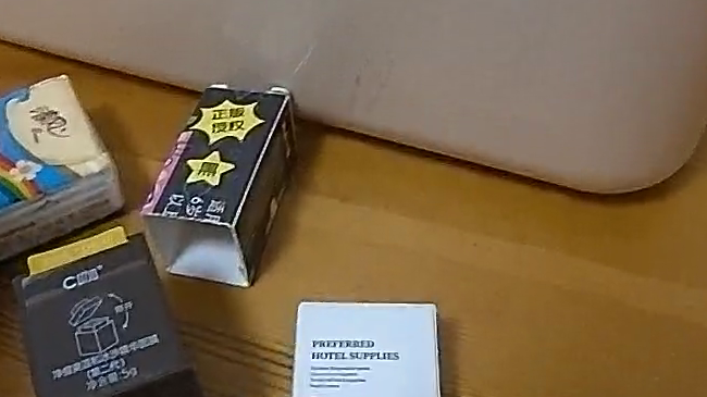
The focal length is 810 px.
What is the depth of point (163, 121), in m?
0.247
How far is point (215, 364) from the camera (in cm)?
19.3
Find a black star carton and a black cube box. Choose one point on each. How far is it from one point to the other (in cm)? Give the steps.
Black star carton: at (226, 178), depth: about 19.8 cm
Black cube box: at (112, 352), depth: about 15.7 cm
Difference in the image plane: about 4.3 cm
Depth difference = 19.8 - 15.7 = 4.1 cm
Distance = sqrt(difference in the image plane^2 + depth difference^2) = sqrt(4.3^2 + 4.1^2) = 5.9 cm
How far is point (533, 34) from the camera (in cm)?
17.8
